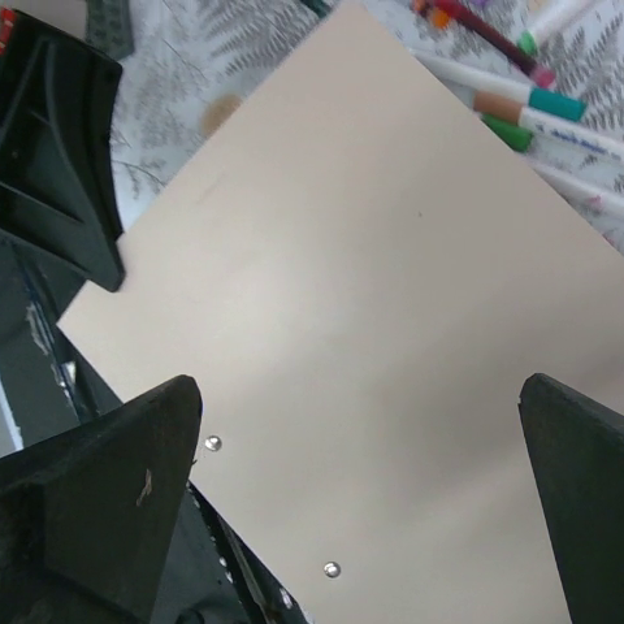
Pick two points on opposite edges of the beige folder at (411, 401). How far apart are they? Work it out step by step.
Real span ≈ 23.1 cm
Endpoints: (262, 558), (584, 222)
Span in the image = √((584 − 262)² + (558 − 222)²) = 465 px
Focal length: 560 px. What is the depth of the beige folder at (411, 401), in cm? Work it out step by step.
Depth = focal length × real span ÷ span in the image = 560 × 23.1 ÷ 465 = 27.8 cm
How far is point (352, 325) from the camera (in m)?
0.271
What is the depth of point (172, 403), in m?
0.127
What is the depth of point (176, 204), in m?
0.283
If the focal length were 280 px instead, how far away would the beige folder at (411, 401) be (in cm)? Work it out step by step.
Depth = focal length × real span ÷ span in the image = 280 × 23.1 ÷ 465 = 13.9 cm
